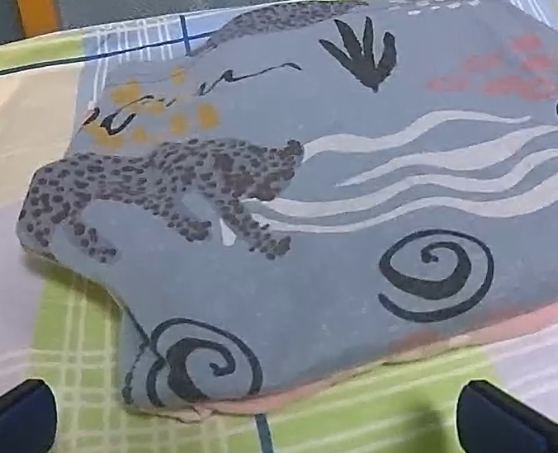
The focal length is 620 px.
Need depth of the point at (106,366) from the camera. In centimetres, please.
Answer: 21.2 centimetres
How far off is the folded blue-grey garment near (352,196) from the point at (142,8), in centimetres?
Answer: 35.6 centimetres
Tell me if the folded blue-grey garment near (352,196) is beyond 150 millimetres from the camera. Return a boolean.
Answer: true
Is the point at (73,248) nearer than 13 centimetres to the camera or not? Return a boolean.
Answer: false
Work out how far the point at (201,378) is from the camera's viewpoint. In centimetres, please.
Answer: 18.9 centimetres
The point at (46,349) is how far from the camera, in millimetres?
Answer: 220 millimetres
